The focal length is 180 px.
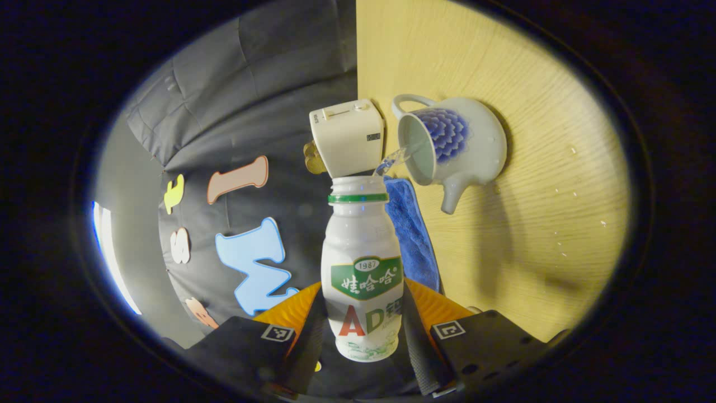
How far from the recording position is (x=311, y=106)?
1.963 ft

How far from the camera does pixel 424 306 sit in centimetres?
9.0

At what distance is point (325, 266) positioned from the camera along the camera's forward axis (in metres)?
0.105

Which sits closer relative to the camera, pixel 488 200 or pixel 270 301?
pixel 488 200

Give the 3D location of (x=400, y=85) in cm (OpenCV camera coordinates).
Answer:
(6.2, -21.9, 22.7)

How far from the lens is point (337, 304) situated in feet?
0.330

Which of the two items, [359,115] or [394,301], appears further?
[359,115]

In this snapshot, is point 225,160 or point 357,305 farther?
point 225,160

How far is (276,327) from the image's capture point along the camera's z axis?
2.41 inches

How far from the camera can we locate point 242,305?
17.41 inches

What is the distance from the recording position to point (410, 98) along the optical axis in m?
0.154

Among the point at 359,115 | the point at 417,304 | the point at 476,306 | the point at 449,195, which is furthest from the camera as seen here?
the point at 359,115

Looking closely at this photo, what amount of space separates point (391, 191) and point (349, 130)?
0.582 feet

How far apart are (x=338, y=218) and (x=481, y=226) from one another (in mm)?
183

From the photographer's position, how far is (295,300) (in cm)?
9.8

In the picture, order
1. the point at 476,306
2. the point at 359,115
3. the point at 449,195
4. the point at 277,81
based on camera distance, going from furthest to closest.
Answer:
the point at 277,81, the point at 359,115, the point at 476,306, the point at 449,195

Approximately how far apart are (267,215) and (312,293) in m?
0.500

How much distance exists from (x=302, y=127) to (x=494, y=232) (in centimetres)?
72.6

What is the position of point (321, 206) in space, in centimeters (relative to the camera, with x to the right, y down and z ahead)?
(-12.5, 0.4, 54.9)

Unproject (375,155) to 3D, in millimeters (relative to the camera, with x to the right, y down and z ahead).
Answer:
(34, -148, 459)

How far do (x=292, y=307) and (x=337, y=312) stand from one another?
0.102 feet

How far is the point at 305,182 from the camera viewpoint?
22.37 inches

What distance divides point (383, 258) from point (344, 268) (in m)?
0.023
